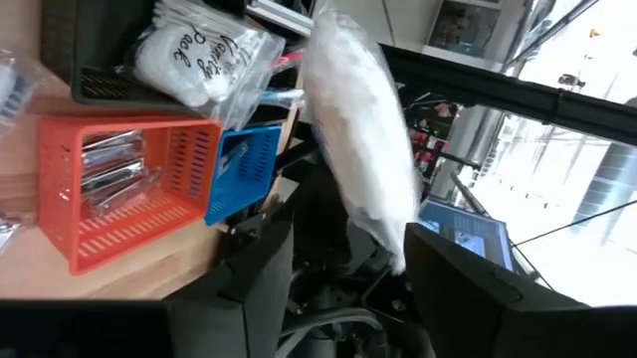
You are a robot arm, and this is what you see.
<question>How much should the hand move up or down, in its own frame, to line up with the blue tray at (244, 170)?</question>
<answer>down by 10.6 centimeters</answer>
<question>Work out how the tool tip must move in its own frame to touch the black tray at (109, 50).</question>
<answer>left by 17.5 centimeters, up by 6.3 centimeters, forward by 17.7 centimeters</answer>
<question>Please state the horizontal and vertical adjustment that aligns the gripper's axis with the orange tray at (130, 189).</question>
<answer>left by 19.1 centimeters, down by 6.2 centimeters</answer>
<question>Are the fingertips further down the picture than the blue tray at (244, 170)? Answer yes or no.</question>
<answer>yes</answer>
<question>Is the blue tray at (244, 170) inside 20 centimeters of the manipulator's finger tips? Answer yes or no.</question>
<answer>no</answer>
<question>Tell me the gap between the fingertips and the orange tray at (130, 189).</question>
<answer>27.7 centimeters</answer>
